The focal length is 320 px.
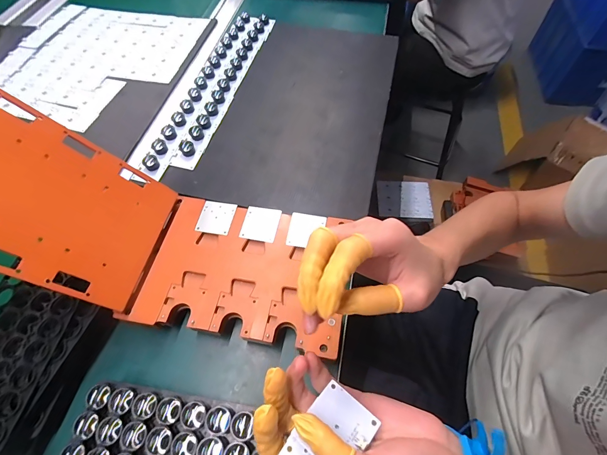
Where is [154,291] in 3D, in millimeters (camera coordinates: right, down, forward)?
(-172, 74, 369)

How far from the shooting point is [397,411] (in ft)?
0.802

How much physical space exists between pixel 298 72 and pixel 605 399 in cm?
61.1

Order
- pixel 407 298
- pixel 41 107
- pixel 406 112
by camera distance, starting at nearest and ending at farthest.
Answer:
pixel 407 298 < pixel 41 107 < pixel 406 112

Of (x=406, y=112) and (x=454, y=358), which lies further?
(x=406, y=112)

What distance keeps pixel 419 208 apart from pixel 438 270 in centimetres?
84.4

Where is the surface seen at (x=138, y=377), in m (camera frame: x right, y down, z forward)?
(-0.182, 0.166, 0.351)

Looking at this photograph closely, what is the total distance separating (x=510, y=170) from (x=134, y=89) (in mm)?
1416

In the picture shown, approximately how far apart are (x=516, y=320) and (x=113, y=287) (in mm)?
524

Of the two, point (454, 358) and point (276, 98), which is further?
point (276, 98)

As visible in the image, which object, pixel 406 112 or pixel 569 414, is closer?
pixel 569 414

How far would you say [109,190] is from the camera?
14.25 inches

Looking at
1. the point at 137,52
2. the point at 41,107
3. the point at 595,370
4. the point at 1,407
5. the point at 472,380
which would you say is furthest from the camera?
the point at 137,52

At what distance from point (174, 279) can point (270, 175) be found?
20.5cm

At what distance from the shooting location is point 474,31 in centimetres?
87.3

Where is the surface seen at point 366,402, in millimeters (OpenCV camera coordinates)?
(50, 138, 250)

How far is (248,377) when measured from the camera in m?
0.349

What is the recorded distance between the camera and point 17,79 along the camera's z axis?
0.596m

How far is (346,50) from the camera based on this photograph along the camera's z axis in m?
0.624

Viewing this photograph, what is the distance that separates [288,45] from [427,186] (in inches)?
26.52

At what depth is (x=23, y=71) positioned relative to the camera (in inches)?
23.93

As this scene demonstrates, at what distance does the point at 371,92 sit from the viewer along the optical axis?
0.568 meters

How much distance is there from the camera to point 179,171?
495 millimetres
